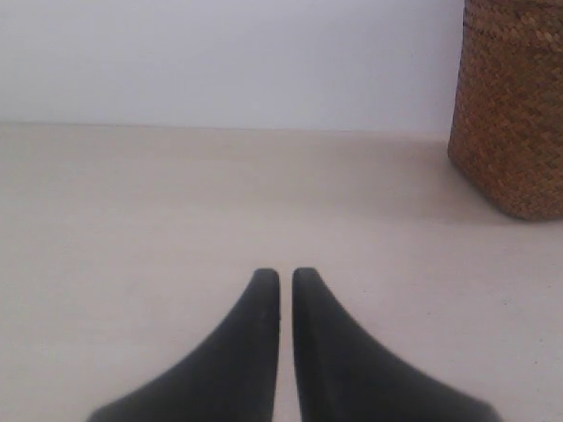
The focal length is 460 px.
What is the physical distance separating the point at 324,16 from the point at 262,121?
0.171m

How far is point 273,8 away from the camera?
1.950 feet

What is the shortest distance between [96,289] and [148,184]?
0.179 metres

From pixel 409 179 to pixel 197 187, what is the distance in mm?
256

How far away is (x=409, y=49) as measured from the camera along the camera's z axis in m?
0.621

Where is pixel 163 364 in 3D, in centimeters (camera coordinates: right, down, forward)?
(-8.2, 10.6, 32.9)

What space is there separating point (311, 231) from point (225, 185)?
13.2 centimetres

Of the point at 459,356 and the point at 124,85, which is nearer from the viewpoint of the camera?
the point at 459,356

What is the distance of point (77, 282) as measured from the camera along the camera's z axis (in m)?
0.397

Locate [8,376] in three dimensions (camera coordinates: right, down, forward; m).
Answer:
(-0.182, 0.110, 0.319)

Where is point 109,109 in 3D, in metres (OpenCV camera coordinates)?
(-0.249, -0.148, 0.678)

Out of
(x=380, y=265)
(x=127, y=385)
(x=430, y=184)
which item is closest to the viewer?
(x=127, y=385)

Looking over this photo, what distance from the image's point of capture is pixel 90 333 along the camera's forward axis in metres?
0.350

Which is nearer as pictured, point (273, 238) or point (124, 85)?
point (273, 238)

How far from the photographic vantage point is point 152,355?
334 millimetres

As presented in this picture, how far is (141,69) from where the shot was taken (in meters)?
0.643

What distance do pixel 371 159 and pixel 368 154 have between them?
17mm

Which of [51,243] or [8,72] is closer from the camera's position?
[51,243]

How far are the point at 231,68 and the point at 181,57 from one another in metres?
0.069

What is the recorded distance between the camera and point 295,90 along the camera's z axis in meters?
0.656

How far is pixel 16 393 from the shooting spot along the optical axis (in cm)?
30.8

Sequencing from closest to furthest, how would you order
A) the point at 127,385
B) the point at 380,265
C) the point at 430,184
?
the point at 127,385 → the point at 380,265 → the point at 430,184

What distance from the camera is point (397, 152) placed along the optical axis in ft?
2.078
